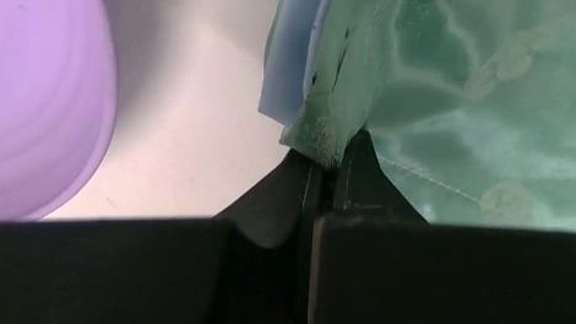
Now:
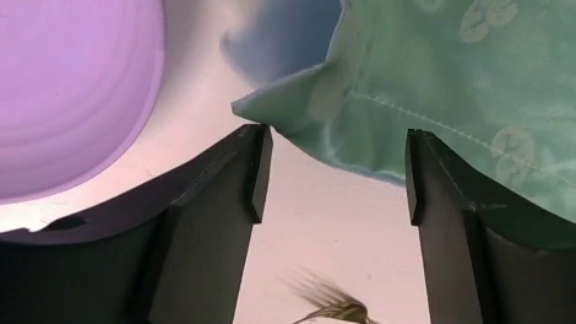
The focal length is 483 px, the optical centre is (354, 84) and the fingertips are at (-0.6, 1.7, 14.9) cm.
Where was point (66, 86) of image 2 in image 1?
[2, 110]
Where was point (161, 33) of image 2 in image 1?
[110, 60]
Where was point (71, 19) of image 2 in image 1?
[2, 34]
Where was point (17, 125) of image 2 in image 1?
out of view
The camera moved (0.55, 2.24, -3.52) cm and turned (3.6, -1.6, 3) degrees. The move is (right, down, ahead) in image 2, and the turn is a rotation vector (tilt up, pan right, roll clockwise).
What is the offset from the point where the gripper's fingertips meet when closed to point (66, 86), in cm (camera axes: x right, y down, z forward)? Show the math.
Match in image 1: (2, 110)
Lens distortion: small
Corrected for the turn = (2, 110) rotated by (-3.6, 1.6, -3) degrees = (23, 158)
Parallax in y = 158 - 86 = 72 px
Pixels from centre = 158 - 84 = 74 px
Depth = (focal length * move down - pixels from centre * move ahead) / parallax = (483 * 2.24 - 74 * (-3.52)) / 72 = (1081.92 - (-260.48)) / 72 = 1342.4 / 72 = 18.6 cm
Right of the camera = (x - centre x) * depth / focal length = (66 - 354) * 18.6 / 483 = -11.1 cm
Down from the camera = (y - centre y) * depth / focal length = (86 - 84) * 18.6 / 483 = 0.1 cm
From the fingertips = (right, down, depth) - fingertips = (-11.1, 0.1, 18.6) - (-0.6, 1.7, 14.9) = (-10.5, -1.6, 3.7) cm
If I closed now, would that point be between the fingertips? no
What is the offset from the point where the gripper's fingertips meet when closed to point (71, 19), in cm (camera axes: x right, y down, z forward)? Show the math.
Match in image 1: (2, 34)
Lens distortion: small
Corrected for the turn = (2, 34) rotated by (-3.6, 1.6, -3) degrees = (22, 83)
Parallax in y = 83 - 19 = 64 px
Pixels from centre = 83 - 84 = -1 px
Depth = (focal length * move down - pixels from centre * move ahead) / parallax = (483 * 2.24 - (-1) * (-3.52)) / 64 = (1081.92 - 3.52) / 64 = 1078.4 / 64 = 16.9 cm
Right of the camera = (x - centre x) * depth / focal length = (71 - 354) * 16.9 / 483 = -9.9 cm
Down from the camera = (y - centre y) * depth / focal length = (19 - 84) * 16.9 / 483 = -2.3 cm
From the fingertips = (right, down, depth) - fingertips = (-9.9, -2.3, 16.9) - (-0.6, 1.7, 14.9) = (-9.3, -4.0, 2.0) cm
If I closed now, would that point be between the fingertips? no
